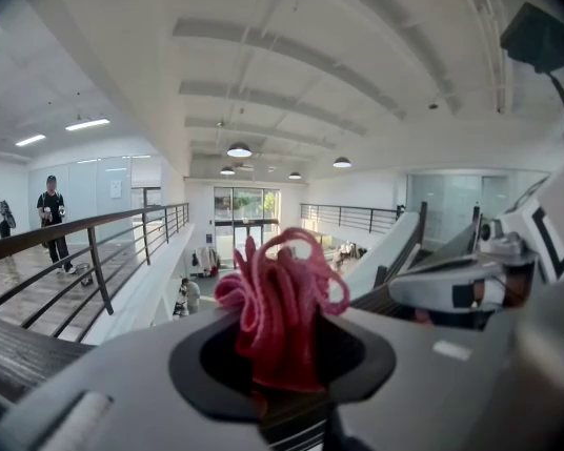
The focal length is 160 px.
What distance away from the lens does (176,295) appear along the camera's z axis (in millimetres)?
3030

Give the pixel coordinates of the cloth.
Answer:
[279,300]

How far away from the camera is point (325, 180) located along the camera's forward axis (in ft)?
22.876

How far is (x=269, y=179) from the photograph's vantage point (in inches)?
264.73

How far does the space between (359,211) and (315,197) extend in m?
2.627

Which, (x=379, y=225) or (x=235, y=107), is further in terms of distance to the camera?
(x=379, y=225)

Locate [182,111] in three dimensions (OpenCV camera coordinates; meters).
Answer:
(-2.525, -2.927, 3.093)

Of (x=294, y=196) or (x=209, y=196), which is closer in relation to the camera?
(x=209, y=196)

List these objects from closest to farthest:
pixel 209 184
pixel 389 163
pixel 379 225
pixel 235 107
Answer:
pixel 235 107, pixel 389 163, pixel 379 225, pixel 209 184

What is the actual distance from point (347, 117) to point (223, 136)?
13.413ft

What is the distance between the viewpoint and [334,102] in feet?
10.966

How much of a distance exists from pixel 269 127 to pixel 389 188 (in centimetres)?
433.5

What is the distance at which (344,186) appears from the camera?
6085 mm

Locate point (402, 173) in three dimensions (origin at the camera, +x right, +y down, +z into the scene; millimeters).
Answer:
(4284, -1811, 4726)

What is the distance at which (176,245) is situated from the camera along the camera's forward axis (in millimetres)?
3242

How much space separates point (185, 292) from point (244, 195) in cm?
528.5

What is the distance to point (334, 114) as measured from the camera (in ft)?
12.835

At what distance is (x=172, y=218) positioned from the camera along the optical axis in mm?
3938
